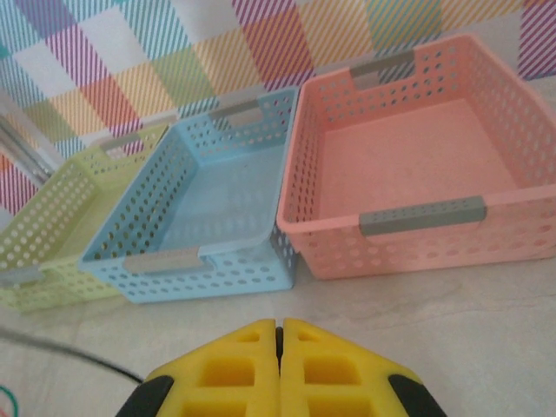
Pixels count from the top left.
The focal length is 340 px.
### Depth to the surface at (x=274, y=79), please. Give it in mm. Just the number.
539

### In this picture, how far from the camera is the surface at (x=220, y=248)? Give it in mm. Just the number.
274

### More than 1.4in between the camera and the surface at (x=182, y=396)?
yes

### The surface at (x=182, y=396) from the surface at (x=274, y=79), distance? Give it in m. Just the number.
0.537

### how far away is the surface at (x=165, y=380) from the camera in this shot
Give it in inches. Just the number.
2.5

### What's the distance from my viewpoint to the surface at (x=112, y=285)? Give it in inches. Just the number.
14.0

